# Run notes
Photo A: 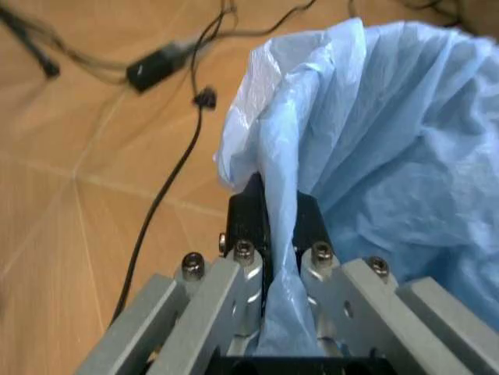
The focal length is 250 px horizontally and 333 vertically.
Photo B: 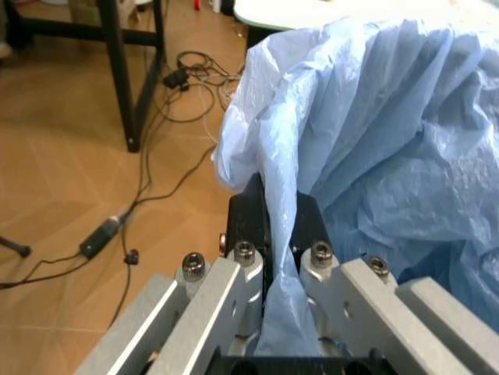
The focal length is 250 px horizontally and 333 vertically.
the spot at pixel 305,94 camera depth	4.4 in
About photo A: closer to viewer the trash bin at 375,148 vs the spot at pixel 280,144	the spot at pixel 280,144
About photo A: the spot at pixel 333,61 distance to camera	4.7 in
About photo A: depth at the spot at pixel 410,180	6.2 in
